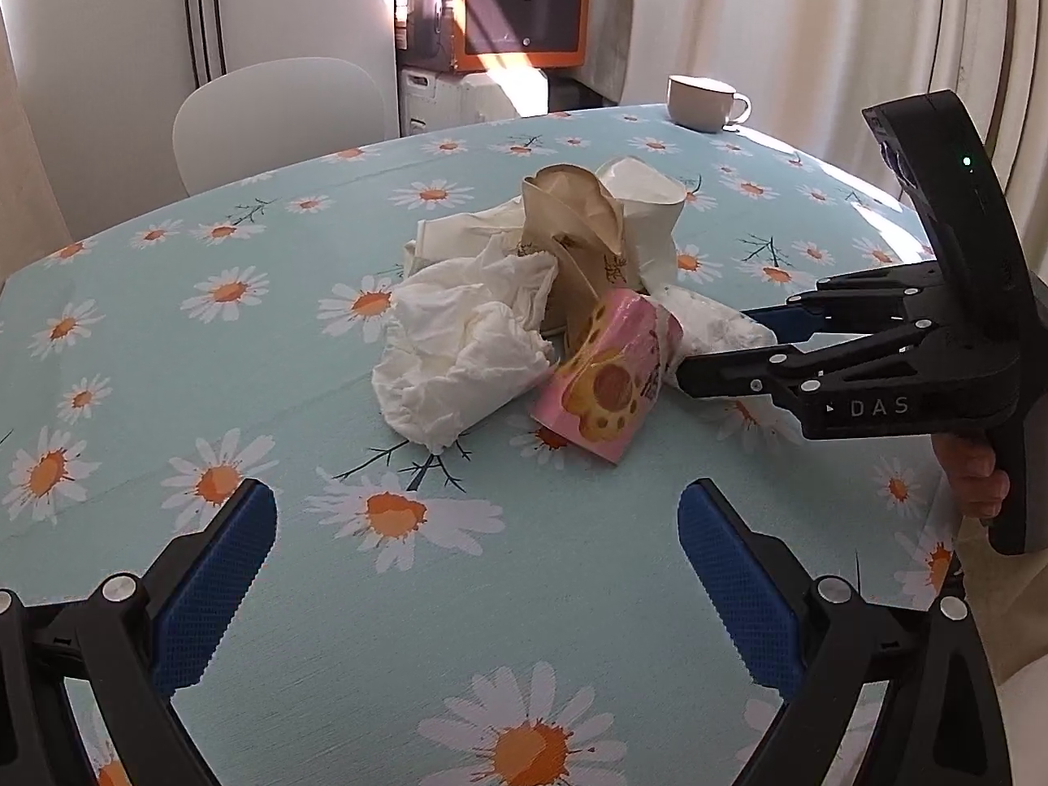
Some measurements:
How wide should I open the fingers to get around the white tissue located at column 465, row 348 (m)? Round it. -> Approximately 0.09 meters.
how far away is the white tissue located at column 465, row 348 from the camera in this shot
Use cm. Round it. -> Estimated at 18 centimeters.
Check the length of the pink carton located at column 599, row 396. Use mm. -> I'd say 63 millimeters.
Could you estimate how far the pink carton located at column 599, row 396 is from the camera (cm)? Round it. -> 18 centimeters.
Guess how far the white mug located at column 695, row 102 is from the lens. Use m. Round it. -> Estimated at 0.59 meters.
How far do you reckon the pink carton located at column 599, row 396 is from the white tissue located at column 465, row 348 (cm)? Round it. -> Straight line: 5 centimeters.
